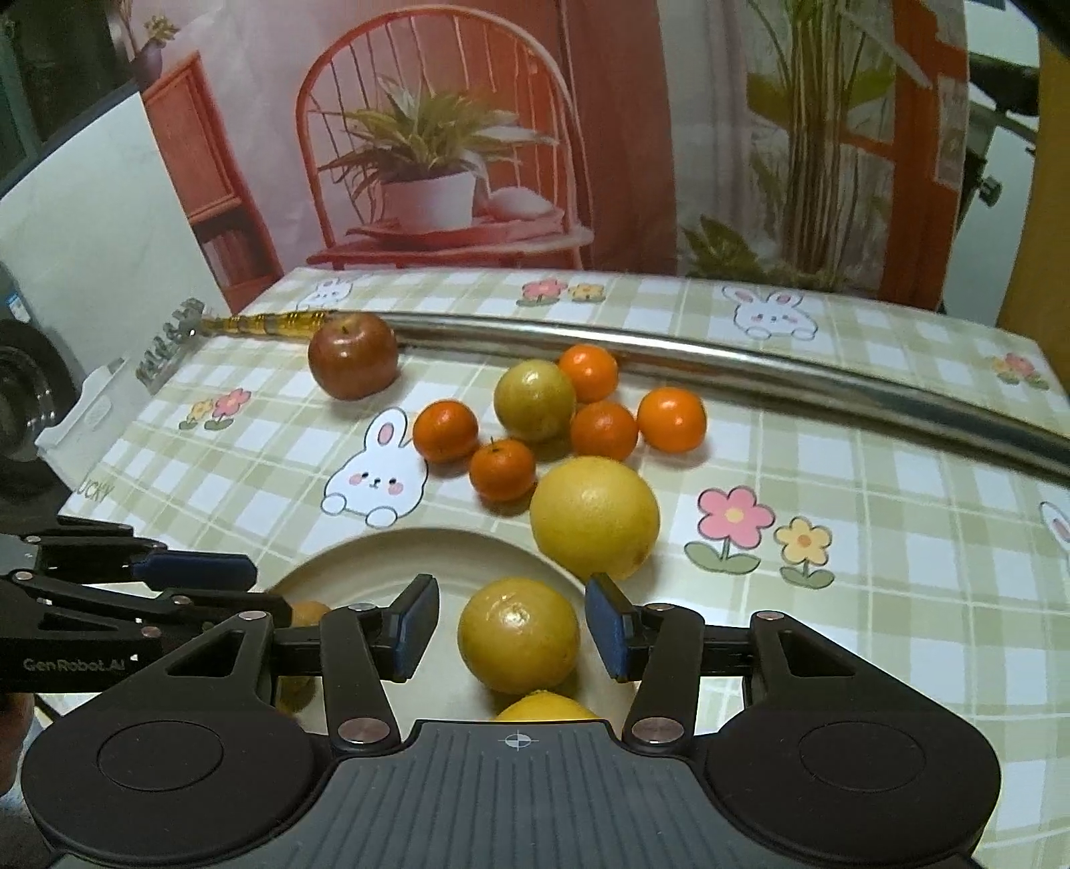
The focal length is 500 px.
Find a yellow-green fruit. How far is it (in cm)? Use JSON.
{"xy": [517, 636], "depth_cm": 16.3}
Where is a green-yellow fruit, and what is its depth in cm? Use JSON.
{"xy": [535, 400], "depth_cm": 30.6}
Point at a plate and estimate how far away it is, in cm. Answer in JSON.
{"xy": [414, 554], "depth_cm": 23.0}
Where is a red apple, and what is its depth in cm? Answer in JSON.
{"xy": [354, 363], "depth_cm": 37.4}
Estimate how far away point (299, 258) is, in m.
0.837
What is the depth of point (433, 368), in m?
0.417
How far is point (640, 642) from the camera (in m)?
0.096
